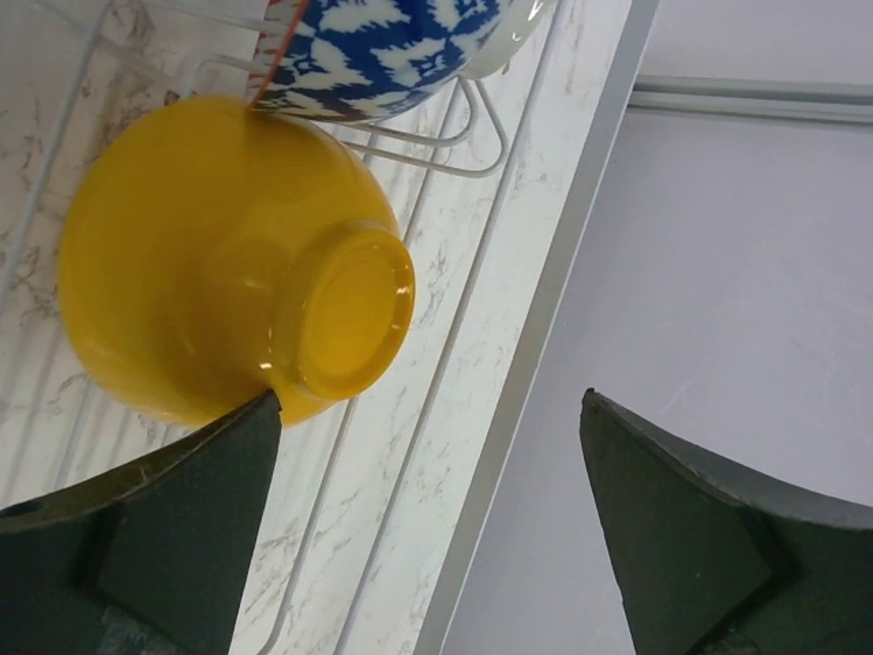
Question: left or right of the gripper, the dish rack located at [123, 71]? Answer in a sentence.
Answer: Measured against the claw, the dish rack lies left.

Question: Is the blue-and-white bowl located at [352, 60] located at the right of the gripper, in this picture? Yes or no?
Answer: no

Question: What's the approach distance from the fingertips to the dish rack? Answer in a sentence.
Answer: The remaining forward travel before the fingers are even with the dish rack is 8.2 centimeters.

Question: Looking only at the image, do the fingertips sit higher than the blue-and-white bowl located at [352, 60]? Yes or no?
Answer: No.

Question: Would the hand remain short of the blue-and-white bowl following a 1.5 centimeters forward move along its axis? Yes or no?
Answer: yes

